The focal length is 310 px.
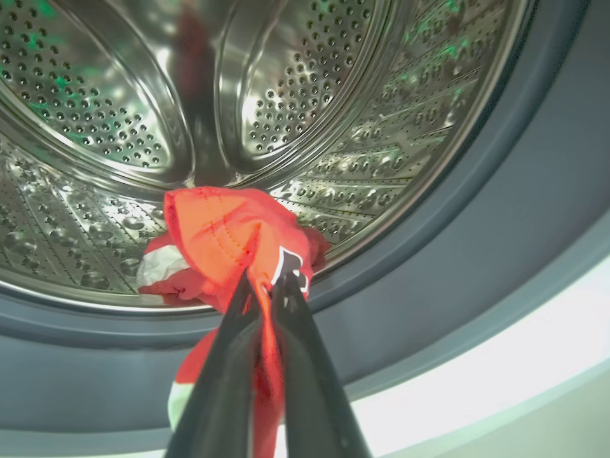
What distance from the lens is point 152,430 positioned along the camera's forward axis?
0.545 feet

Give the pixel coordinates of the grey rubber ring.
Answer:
(464, 222)

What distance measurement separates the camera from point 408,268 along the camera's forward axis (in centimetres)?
17.1

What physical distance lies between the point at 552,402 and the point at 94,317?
0.982ft

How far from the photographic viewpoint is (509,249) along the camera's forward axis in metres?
0.128

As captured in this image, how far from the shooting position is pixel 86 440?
0.490 ft

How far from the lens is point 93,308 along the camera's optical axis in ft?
0.676

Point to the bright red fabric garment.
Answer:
(220, 232)

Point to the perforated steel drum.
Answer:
[51, 114]

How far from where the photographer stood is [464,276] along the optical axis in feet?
0.472

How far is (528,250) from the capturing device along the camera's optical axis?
0.398ft

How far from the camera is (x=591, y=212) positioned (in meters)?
0.104

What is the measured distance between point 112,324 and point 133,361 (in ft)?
0.113

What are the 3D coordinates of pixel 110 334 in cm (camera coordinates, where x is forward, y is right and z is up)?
(20.1, -13.4, -7.4)

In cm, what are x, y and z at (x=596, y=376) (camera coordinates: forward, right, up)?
(18.5, 16.3, -8.3)
